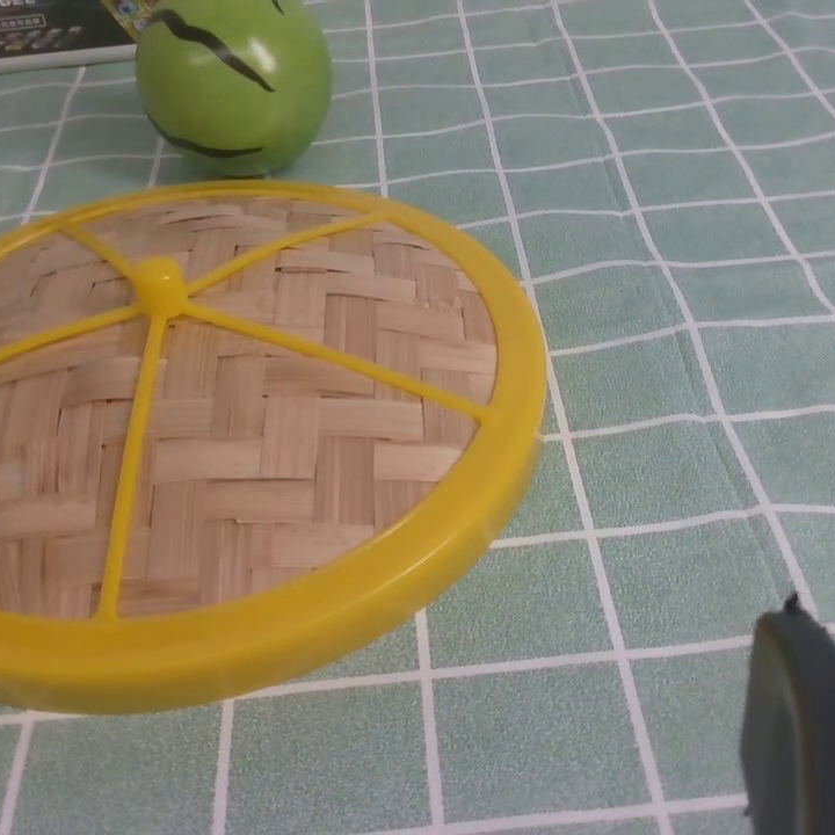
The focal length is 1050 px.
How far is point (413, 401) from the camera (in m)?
0.29
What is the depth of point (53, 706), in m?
0.26
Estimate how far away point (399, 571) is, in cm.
26.0
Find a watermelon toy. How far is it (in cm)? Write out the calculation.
Location: (233, 71)
Edge pixels: (138, 88), (331, 88)
Size in the image = 331 − 138 = 193 px
Real size ≈ 7.4 cm
Depth = focal length × real size ÷ size in the image = 1050 × 7.4 ÷ 193 = 40.3 cm
